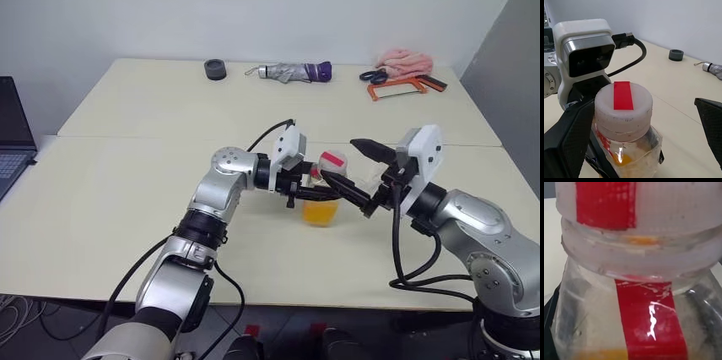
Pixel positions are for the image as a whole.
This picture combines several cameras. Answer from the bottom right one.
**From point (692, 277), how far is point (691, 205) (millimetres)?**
18

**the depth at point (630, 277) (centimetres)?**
6

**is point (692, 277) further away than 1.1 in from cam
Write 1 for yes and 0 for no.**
1

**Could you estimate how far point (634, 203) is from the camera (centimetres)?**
6

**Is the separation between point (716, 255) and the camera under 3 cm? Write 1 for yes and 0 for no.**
0

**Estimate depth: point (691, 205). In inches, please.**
2

